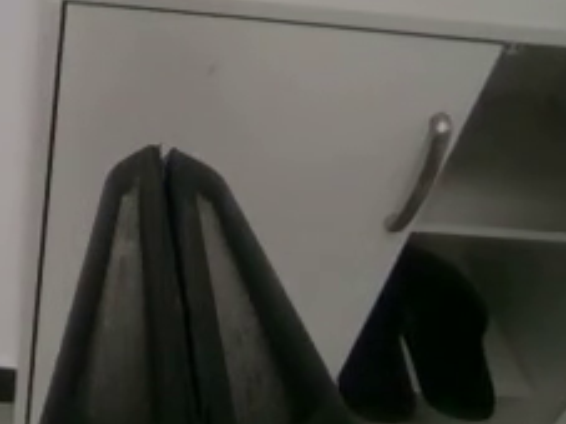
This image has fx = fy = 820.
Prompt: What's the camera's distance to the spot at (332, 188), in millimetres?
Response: 522 millimetres

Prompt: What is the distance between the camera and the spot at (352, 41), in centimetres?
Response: 45.1 centimetres

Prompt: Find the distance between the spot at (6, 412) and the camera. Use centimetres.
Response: 102.7 centimetres

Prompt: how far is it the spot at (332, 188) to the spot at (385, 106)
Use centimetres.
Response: 6.4 centimetres

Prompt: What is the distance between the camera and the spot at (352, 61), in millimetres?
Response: 459 millimetres

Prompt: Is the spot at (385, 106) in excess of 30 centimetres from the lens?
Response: yes

